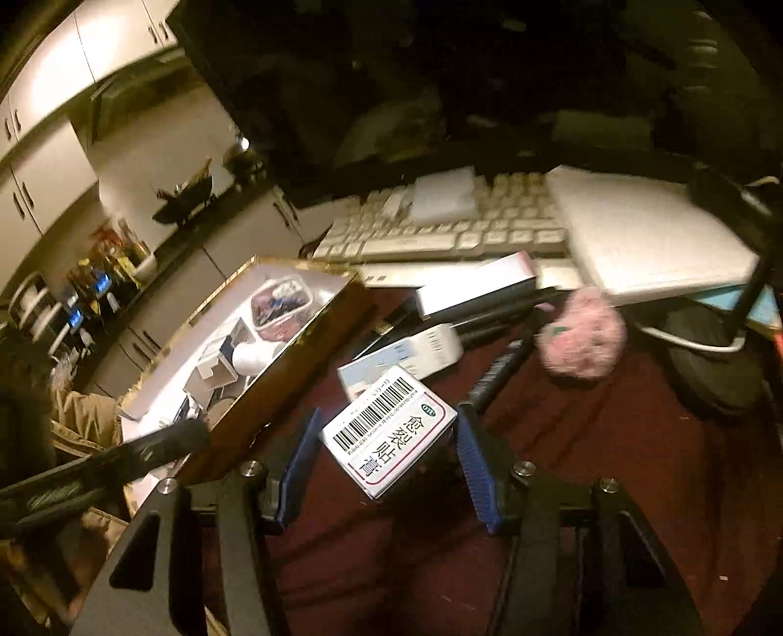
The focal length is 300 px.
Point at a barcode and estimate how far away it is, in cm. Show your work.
Position in the image: (357, 429)
Endpoints: (340, 445), (406, 382)
Apparent size = sqrt((406 - 340)**2 + (445 - 382)**2) = 91 px
Real size ~ 3.5 cm
Depth = focal length * real size / apparent size = 300 * 3.5 / 91 = 11.5 cm
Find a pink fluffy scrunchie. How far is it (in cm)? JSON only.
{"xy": [583, 343], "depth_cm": 15.0}
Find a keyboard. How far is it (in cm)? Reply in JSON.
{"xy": [518, 211], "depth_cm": 25.2}
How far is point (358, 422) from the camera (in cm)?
10.8
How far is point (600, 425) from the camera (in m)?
0.137
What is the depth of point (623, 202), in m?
0.186
